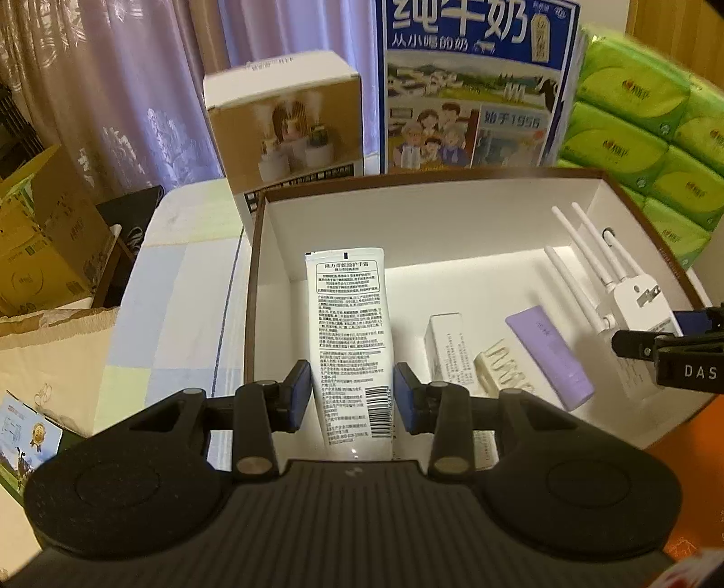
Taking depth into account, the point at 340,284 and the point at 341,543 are 13.6 centimeters apart.
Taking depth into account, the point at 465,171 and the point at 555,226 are 14.5 centimeters apart.
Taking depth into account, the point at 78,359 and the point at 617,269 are 95.2 centimeters apart.
